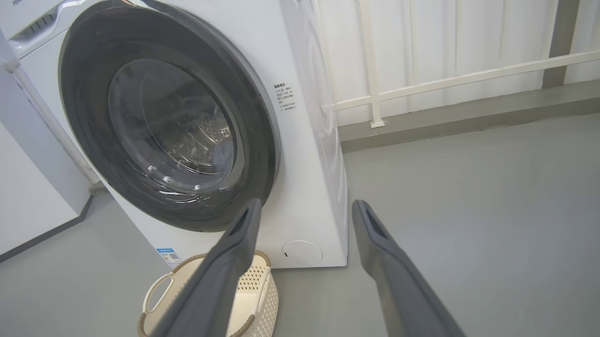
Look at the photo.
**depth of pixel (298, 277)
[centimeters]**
Roughly 59.7 centimeters.

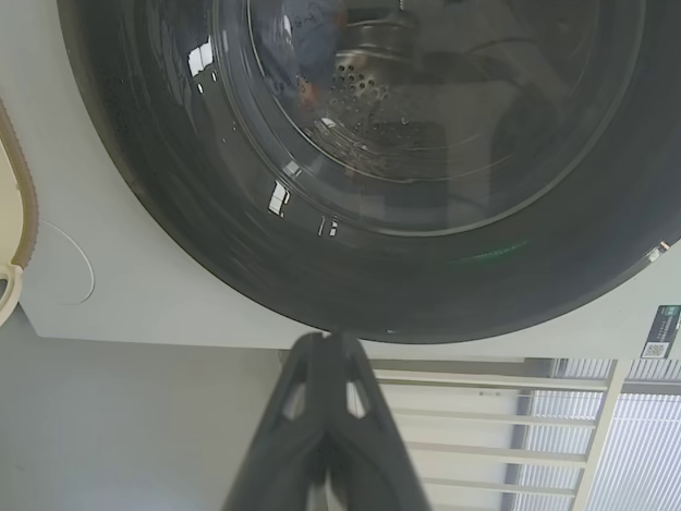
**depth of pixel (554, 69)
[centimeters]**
Roughly 37.4 centimeters.

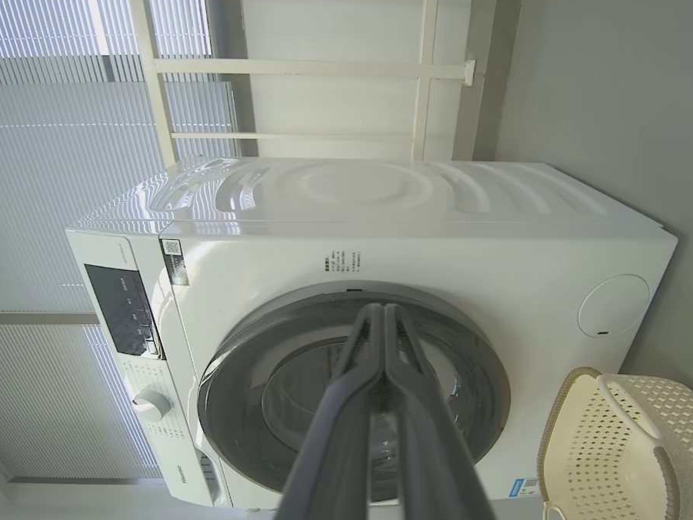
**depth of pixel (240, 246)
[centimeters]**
Roughly 45.9 centimeters.

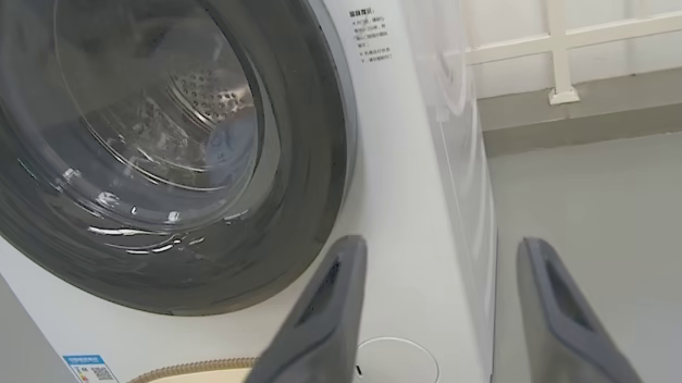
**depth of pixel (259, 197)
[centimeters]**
Roughly 53.6 centimeters.

